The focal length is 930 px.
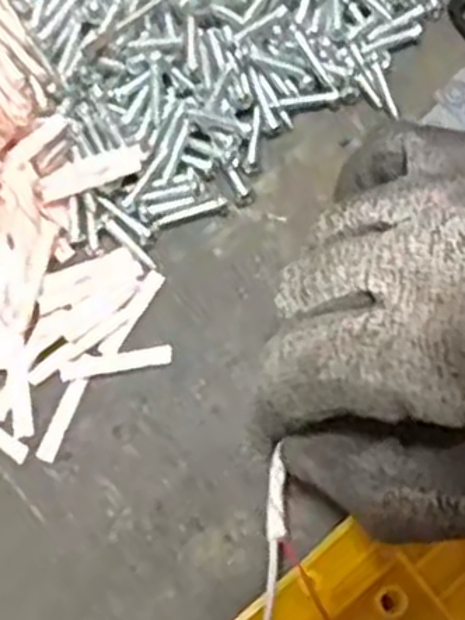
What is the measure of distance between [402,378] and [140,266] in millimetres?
106

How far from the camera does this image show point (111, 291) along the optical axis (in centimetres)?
27.3

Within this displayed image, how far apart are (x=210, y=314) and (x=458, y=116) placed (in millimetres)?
99

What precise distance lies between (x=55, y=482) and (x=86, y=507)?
11 millimetres

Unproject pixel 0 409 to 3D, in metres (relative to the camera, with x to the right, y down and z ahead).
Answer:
(-0.065, 0.027, 0.269)

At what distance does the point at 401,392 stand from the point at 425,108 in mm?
125

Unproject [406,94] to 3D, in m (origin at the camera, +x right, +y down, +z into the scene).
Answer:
(0.055, -0.068, 0.288)

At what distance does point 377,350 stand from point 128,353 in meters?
0.10

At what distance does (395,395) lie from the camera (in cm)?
19.7

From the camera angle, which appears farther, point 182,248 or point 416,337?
point 182,248

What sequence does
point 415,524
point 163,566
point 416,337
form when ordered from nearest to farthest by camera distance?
point 416,337 → point 415,524 → point 163,566

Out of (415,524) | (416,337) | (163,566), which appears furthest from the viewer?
(163,566)

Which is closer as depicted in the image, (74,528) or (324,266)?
(324,266)

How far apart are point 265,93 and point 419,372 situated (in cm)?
12.4

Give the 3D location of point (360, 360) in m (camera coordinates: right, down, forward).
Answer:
(0.027, 0.011, 0.199)

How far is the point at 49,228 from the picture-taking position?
275 millimetres

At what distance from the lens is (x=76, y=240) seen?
0.28m

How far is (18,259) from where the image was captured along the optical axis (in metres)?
0.27

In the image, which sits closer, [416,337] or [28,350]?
[416,337]

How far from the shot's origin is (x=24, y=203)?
10.52 inches

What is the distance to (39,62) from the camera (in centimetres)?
27.0

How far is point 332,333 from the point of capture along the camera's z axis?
20.5 centimetres

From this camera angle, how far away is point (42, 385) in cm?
26.9
